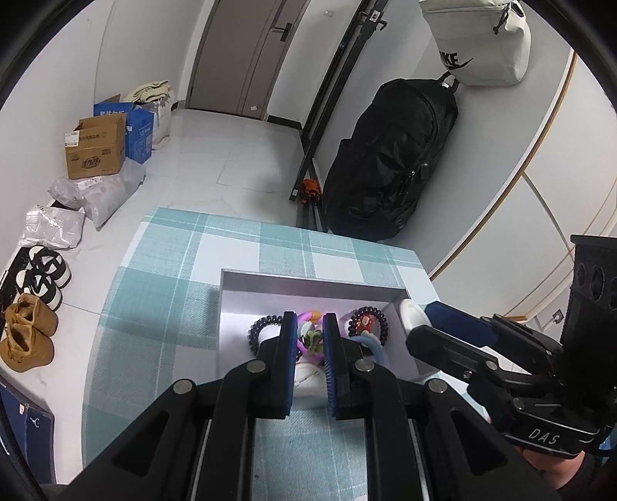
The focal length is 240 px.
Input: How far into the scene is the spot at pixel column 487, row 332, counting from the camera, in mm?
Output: 122 mm
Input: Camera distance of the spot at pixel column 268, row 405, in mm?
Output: 65 mm
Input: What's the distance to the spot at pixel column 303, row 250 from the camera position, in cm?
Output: 31.7 cm
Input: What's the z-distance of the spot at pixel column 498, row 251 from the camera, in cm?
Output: 44.7 cm
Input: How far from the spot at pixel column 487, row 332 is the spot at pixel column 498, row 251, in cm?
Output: 48.1 cm
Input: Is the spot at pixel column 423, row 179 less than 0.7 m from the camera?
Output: yes
